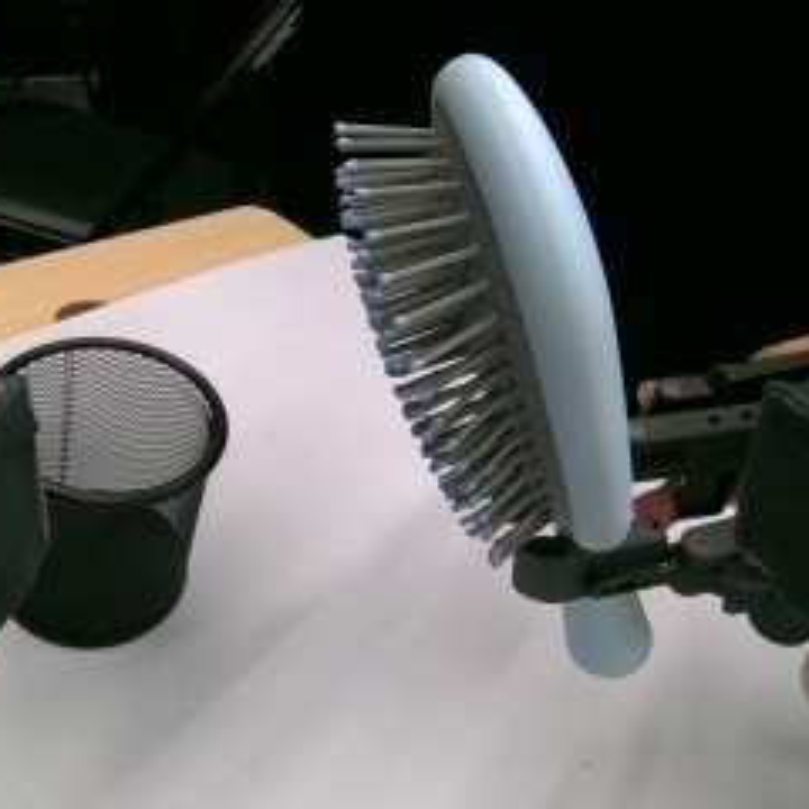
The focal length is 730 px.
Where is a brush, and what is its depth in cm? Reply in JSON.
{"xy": [480, 278], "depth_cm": 13.1}
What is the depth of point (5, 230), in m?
0.95
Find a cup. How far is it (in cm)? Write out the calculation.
Location: (126, 409)
Opposite edges: (108, 339), (129, 639)
Apparent size = sqrt((129 - 108)^2 + (639 - 339)^2) = 301 px
Real size ≈ 12.7 cm
Distance from the camera = focal length * real size / apparent size = 730 * 12.7 / 301 = 30.8 cm
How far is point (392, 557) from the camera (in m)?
0.39
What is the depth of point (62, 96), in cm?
220.2
